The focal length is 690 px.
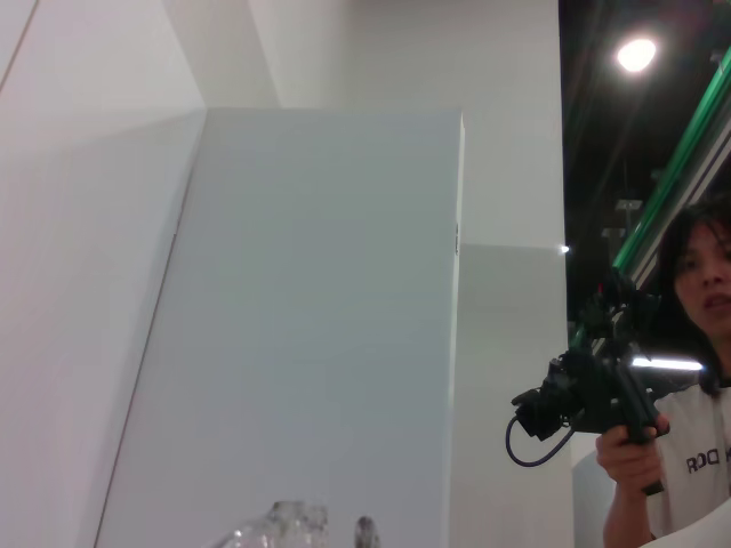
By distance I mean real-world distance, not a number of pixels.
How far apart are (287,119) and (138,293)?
0.369 metres

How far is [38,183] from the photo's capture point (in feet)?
2.162

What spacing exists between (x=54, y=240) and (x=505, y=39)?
7.723 ft

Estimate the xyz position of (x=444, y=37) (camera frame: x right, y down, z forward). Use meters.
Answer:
(0.338, -0.935, 2.720)

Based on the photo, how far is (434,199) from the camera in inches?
38.87

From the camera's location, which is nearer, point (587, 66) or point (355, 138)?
point (355, 138)

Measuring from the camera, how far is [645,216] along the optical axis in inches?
175.40

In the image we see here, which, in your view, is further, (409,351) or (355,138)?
(355,138)

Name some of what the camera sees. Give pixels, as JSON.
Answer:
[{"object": "clear glasses", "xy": [280, 525]}]

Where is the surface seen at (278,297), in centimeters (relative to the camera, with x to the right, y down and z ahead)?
(-10.6, 2.7, 92.2)

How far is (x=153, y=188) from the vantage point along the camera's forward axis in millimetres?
909

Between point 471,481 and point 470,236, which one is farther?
point 470,236

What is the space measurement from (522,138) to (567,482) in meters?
1.187

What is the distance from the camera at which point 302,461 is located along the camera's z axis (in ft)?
2.679

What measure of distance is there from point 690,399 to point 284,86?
1117 millimetres

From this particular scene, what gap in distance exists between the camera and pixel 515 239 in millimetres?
2264

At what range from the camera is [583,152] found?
17.222ft

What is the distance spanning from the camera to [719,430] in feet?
3.564
